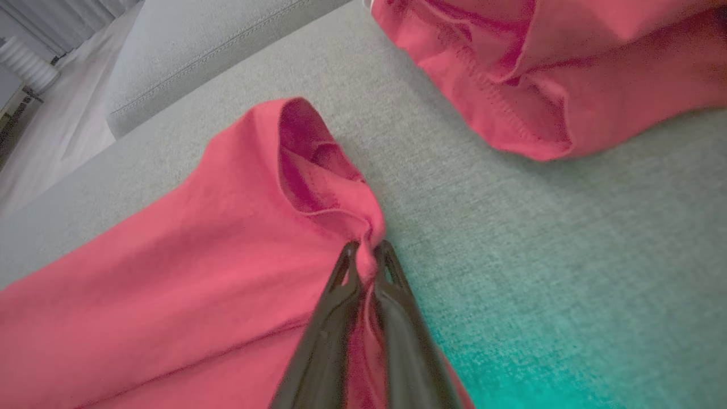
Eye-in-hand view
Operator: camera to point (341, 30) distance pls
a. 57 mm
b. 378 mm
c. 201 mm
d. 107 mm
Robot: c
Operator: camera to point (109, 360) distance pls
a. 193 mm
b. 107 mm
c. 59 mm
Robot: b
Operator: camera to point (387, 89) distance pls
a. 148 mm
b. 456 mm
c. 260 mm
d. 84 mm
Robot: a
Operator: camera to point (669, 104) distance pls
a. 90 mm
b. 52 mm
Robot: a
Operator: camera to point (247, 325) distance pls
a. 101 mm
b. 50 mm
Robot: a
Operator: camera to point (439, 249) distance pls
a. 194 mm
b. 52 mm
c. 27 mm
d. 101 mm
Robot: d
